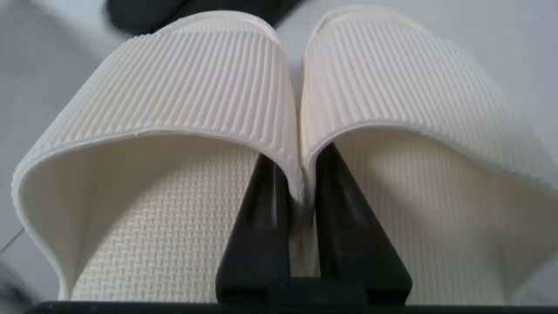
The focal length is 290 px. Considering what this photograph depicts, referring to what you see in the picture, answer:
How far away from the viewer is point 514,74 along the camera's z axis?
0.281m

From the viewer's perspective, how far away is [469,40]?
0.294 m

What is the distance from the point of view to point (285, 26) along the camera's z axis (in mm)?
303

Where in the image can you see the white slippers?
(218,96)

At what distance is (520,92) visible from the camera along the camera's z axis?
0.276m
